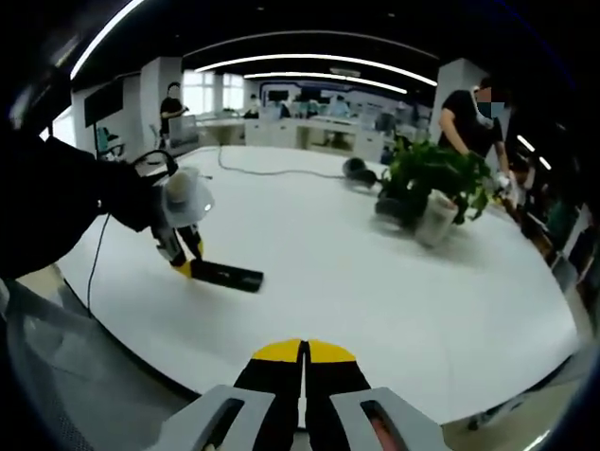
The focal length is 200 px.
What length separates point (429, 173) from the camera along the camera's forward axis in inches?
16.16

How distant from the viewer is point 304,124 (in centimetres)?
262.3

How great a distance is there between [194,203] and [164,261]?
0.22 m

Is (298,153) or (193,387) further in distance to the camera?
(298,153)

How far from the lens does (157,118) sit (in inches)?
107.67

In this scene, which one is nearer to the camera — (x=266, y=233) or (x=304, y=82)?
(x=266, y=233)

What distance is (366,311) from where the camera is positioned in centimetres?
29.3

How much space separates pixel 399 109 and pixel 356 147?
11.906 ft

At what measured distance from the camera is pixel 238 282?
314mm

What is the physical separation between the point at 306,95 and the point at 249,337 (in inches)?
231.77

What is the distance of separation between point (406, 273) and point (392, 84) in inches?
237.77

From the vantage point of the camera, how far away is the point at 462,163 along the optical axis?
1.213ft

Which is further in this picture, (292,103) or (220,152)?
(292,103)

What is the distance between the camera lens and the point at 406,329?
262 mm

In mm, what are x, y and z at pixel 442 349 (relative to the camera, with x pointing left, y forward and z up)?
(-239, 222, -199)

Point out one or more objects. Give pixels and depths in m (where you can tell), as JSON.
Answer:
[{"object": "potted plant", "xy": [429, 184], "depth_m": 0.422}, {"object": "cable", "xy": [273, 173]}, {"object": "table", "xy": [358, 282], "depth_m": 0.343}]

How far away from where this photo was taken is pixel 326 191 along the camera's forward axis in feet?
2.13

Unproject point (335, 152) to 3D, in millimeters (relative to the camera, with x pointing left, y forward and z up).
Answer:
(-727, 3931, 1533)
